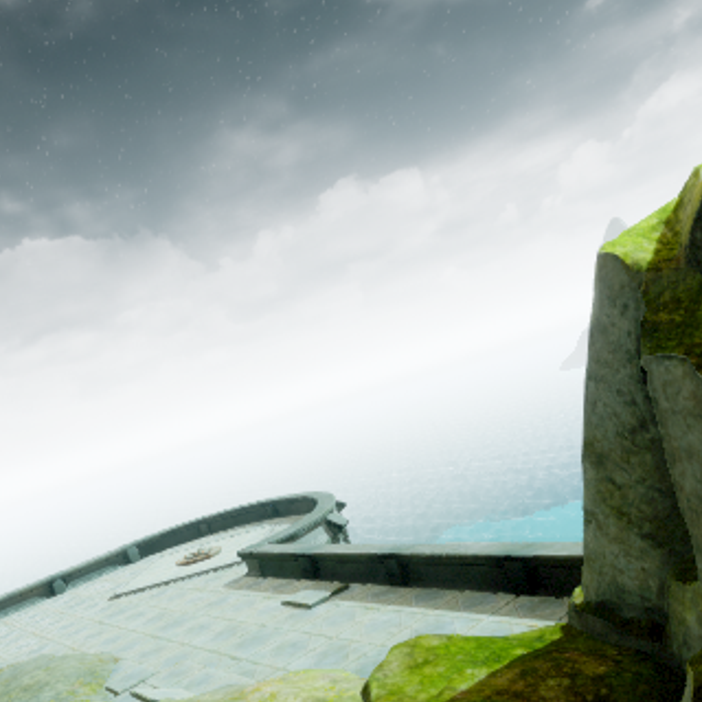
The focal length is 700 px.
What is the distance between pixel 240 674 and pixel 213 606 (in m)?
6.19

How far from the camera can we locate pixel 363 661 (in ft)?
43.0

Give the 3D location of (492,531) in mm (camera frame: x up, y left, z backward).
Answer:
(-16728, -12331, -63872)

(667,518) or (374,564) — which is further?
(374,564)

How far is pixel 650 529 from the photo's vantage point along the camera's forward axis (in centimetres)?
928

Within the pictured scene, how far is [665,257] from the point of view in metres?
9.15

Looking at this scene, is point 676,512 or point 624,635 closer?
point 676,512

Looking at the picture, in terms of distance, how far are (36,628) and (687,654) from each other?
2271 centimetres

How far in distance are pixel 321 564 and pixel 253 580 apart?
138 inches

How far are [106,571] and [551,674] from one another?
87.0ft

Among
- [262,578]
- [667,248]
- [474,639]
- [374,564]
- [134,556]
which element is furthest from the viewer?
[134,556]

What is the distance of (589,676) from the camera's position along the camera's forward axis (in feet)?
28.8

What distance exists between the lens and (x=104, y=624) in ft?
70.6

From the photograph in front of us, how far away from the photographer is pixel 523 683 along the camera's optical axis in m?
8.93

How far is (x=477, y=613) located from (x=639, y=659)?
5414 millimetres

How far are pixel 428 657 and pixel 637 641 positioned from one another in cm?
295

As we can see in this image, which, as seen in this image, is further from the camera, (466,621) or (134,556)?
(134,556)

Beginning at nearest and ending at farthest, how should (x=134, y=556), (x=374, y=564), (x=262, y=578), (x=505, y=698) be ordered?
1. (x=505, y=698)
2. (x=374, y=564)
3. (x=262, y=578)
4. (x=134, y=556)

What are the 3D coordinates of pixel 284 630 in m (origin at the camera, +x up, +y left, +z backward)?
(-6.74, 1.66, -16.09)

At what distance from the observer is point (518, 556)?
1420 centimetres

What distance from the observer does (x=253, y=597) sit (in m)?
19.7

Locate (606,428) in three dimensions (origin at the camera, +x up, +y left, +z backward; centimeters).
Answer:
(-114, -341, -1001)

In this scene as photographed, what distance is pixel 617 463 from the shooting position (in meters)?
9.84
